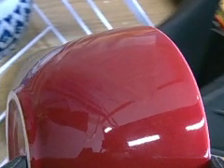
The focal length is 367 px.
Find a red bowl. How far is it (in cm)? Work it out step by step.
Pixel: (115, 139)
Endpoints: (10, 158), (208, 134)
Size in pixels = √((208 − 10)² + (158 − 134)²) = 199 px
Physical size ≈ 7.6 cm
Distance = focal length × physical size ÷ size in pixels = 367 × 7.6 ÷ 199 = 14.0 cm
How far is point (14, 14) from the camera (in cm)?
28.9
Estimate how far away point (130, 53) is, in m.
0.14
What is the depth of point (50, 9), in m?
0.38
